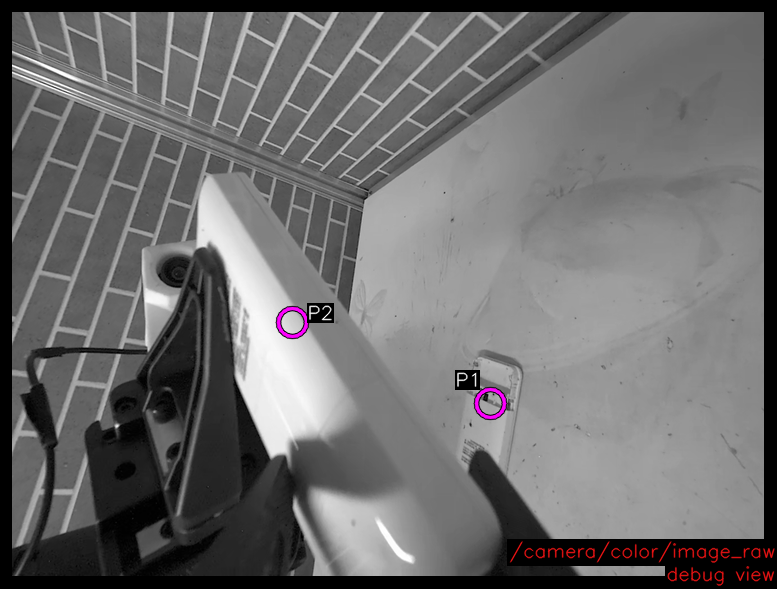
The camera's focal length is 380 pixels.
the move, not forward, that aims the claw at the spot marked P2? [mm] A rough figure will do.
19 millimeters left; 31 millimeters up
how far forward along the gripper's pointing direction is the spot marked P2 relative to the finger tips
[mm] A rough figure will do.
16 millimeters
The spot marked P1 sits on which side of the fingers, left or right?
right
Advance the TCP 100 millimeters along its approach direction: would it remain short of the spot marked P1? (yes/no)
yes
